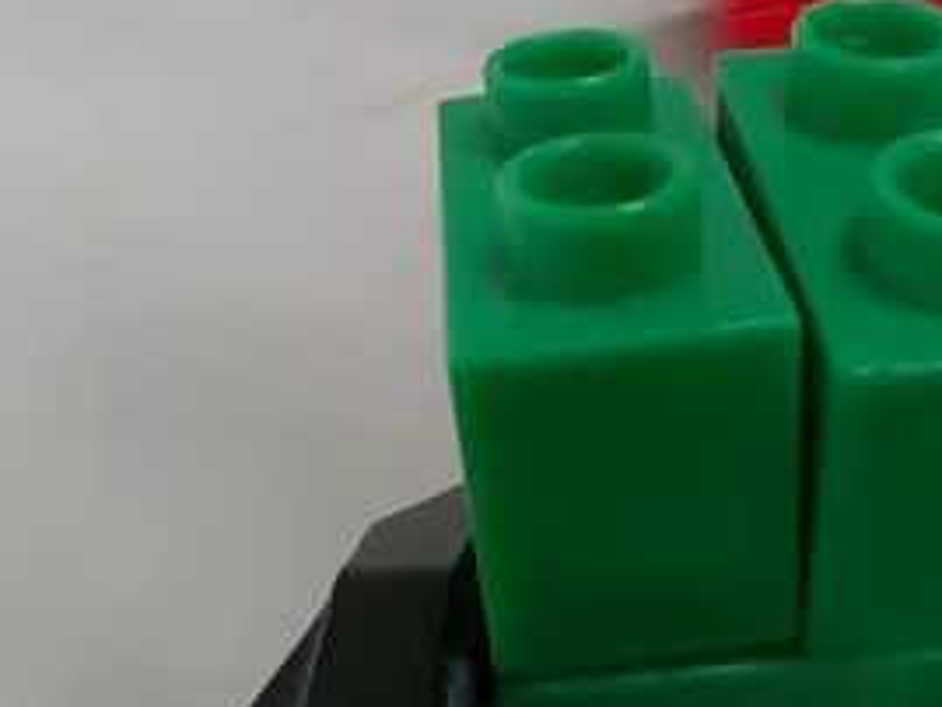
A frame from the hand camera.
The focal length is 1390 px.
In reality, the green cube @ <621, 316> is 17 mm wide.
